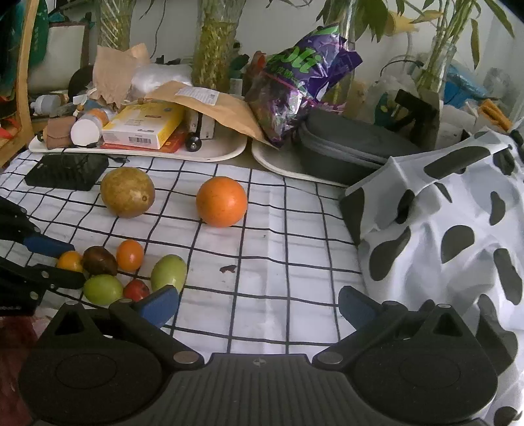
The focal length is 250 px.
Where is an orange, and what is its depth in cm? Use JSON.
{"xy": [221, 199], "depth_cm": 22.8}
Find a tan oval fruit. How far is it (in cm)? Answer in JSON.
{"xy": [126, 188], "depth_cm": 21.4}
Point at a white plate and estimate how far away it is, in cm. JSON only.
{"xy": [228, 144], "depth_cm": 36.2}
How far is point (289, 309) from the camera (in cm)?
20.4
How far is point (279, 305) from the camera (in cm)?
20.6
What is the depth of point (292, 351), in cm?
17.9
